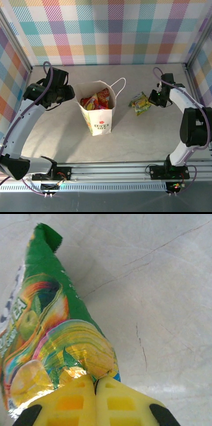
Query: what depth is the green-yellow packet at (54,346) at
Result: about 0.085m
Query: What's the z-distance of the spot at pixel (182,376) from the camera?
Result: about 0.152m
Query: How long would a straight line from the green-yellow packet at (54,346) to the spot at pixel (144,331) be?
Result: about 0.091m
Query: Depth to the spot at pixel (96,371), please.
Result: about 0.079m
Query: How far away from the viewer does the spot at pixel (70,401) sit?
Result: about 0.070m
